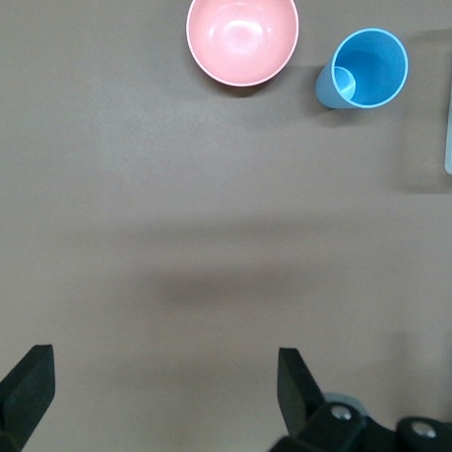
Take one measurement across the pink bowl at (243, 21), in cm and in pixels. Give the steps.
Physical size ≈ 13.4 cm
Edges: (187, 32), (297, 32)
Apparent size = 297 − 187 = 110 px
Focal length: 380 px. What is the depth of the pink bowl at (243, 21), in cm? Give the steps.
Distance from the camera = focal length × physical size / apparent size = 380 × 13.4 / 110 = 46.3 cm
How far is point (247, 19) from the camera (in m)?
0.491
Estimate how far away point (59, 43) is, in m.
0.515
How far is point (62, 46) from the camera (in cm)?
51.5
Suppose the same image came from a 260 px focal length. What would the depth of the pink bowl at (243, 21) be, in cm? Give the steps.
Distance from the camera = focal length × physical size / apparent size = 260 × 13.4 / 110 = 31.7 cm
